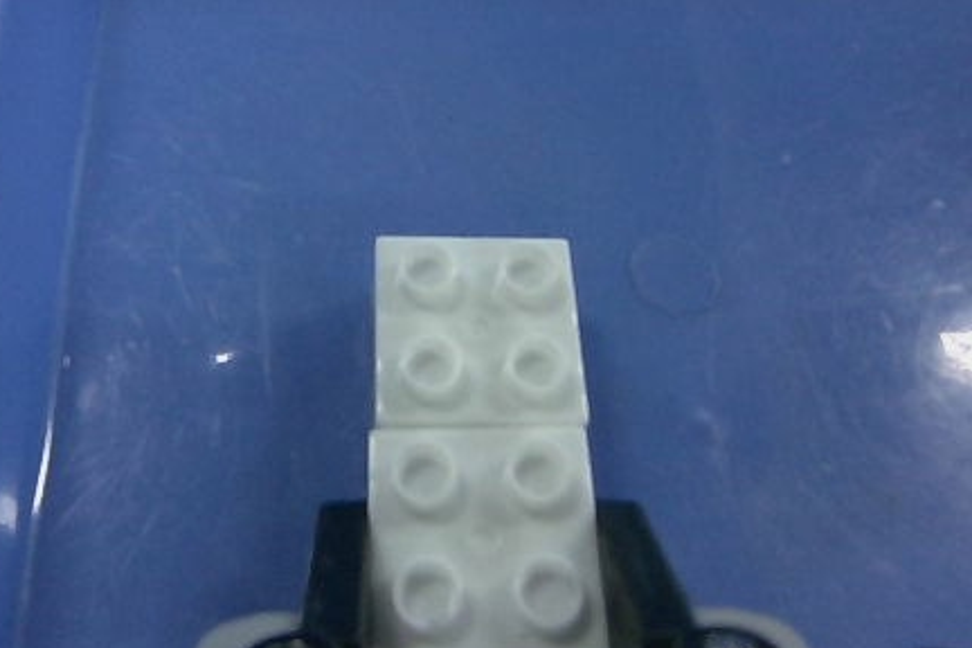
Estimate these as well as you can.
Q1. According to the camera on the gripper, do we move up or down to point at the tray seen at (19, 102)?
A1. Up, in the image.

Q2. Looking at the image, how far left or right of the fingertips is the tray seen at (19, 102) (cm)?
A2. 7.8 centimeters left to line up with the tray seen at (19, 102).

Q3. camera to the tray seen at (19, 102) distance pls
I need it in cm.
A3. I'd say 17.9 centimeters.

